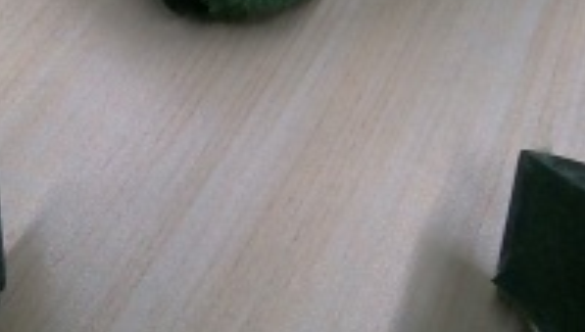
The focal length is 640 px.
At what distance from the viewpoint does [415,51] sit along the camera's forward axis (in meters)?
0.129

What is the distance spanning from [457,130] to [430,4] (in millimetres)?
30

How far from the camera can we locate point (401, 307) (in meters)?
0.106

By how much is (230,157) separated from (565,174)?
0.053 meters

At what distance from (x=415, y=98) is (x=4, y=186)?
7.7cm

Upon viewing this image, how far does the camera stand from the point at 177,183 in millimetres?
110

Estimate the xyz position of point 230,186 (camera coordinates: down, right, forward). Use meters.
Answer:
(0.004, -0.011, 0.111)

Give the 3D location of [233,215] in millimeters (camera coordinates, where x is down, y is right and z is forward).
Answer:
(8, -10, 108)

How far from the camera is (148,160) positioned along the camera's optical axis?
0.111 meters

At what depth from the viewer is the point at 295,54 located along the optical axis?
0.410 feet

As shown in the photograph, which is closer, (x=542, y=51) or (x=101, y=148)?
(x=101, y=148)

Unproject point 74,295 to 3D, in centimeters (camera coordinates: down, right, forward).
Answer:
(2.1, -3.5, 9.9)

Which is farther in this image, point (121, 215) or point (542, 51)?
point (542, 51)

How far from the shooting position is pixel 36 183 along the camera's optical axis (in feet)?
0.347

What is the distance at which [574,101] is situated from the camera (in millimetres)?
128

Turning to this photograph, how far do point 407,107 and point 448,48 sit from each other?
17 mm

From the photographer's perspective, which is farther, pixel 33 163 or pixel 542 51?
pixel 542 51

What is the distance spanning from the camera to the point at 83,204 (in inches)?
4.15

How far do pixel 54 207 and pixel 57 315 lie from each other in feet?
0.061

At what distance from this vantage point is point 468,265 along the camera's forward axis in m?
0.110

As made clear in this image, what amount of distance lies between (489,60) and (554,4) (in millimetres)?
22
